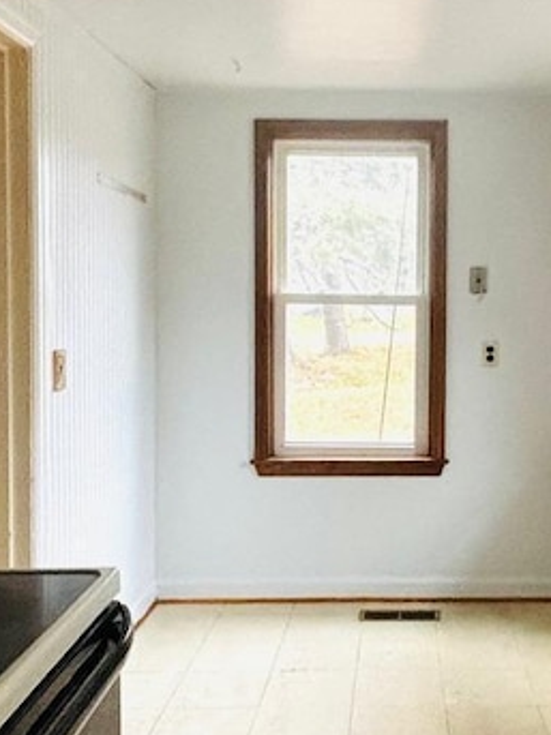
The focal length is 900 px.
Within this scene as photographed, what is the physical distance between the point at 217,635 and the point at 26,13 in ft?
8.02

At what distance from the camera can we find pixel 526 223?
400 cm

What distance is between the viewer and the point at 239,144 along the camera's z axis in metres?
4.14

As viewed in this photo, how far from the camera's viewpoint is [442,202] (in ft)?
13.2

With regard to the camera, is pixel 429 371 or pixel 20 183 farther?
pixel 429 371

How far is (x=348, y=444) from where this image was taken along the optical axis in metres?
4.23

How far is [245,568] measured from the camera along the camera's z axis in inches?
167

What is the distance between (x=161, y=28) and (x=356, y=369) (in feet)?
5.64

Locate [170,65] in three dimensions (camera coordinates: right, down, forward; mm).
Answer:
(-395, -1203, 3700)

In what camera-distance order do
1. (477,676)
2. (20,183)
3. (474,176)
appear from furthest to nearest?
(474,176) > (477,676) > (20,183)

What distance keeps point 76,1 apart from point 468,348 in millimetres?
2144

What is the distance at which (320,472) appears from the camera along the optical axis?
13.6ft

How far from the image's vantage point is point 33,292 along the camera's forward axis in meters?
2.78

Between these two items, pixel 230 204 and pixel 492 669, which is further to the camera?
pixel 230 204

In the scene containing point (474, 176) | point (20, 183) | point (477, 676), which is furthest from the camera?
point (474, 176)

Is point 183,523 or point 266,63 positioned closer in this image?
point 266,63

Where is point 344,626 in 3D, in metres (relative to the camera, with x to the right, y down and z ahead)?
(0.31, 1.11, 3.86)

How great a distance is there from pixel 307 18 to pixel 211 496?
218 cm

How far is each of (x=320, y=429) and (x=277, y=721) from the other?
152 centimetres

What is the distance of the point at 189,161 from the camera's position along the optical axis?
13.7 ft

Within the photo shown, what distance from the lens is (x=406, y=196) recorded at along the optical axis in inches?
161

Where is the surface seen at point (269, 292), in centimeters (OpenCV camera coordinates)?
(-1, -34, 415)

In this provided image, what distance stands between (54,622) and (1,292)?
66.8 inches
